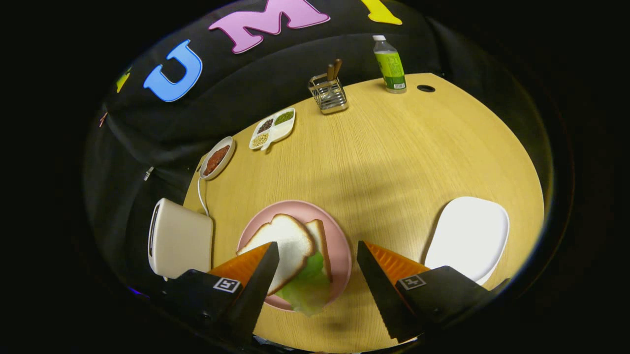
In this image, the depth of the greens at (x=310, y=287) is roughly 17.1 centimetres.
The pink plate at (x=339, y=236) sits 19.9 centimetres from the camera.
The photo places the top bread slice at (x=288, y=240) at a depth of 20.9 centimetres.
From the viewpoint of this photo, the point at (x=216, y=139) is 65.0 centimetres away.
From the look of it, the point at (x=282, y=147) is 39.0 centimetres from the camera.
In the comparison between the point at (x=423, y=89) and the point at (x=425, y=119), the closer to the camera is the point at (x=425, y=119).
The distance between the lens and the point at (x=240, y=272) is 8.7 centimetres.
Looking through the camera, the point at (x=449, y=209) is about 16.4 centimetres away.
